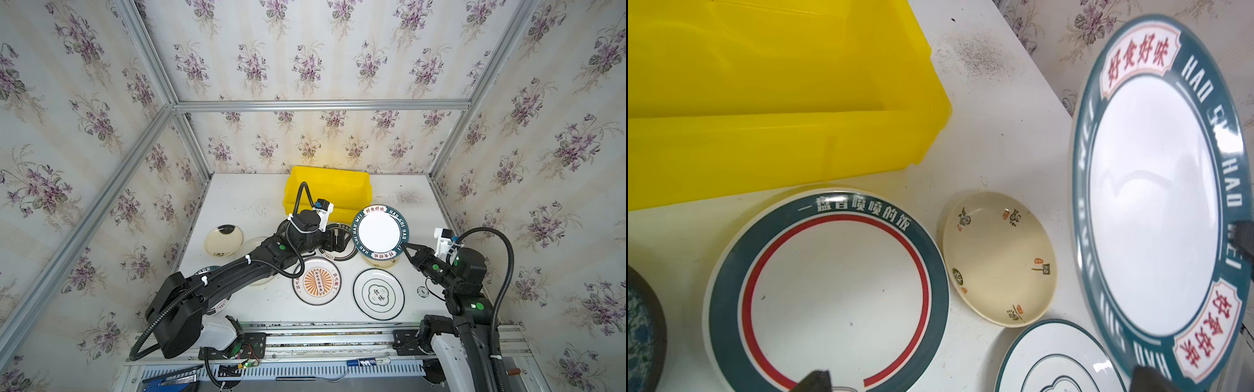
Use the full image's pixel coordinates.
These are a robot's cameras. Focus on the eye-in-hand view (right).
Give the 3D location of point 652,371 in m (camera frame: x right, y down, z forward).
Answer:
(-0.171, 0.100, 0.207)

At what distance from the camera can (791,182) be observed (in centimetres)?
29.4

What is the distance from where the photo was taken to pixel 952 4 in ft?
1.89

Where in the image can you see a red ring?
(834, 291)

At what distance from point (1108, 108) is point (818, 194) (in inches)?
9.76

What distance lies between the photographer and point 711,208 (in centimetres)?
27.5

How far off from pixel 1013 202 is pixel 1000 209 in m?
0.02

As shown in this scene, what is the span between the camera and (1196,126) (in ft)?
0.56

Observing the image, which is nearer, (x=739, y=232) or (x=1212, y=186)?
(x=1212, y=186)

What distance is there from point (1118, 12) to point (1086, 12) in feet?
0.21

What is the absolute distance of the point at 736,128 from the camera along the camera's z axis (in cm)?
20.8

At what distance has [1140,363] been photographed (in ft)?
0.44

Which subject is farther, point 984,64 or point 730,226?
point 984,64

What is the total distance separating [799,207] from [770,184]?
0.03 meters

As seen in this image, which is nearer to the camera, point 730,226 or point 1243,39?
point 730,226

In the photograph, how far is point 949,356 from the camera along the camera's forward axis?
286mm

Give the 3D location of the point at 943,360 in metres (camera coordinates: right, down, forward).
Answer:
(0.004, 0.143, 0.283)

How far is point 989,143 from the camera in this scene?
443 mm
